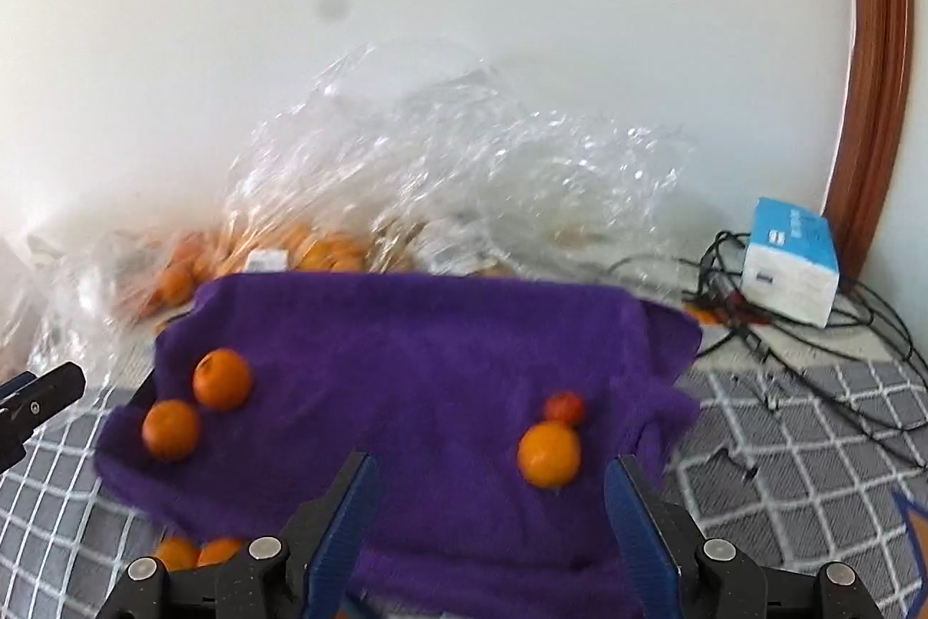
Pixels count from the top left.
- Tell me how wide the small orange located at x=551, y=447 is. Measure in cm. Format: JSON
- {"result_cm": 3.1}
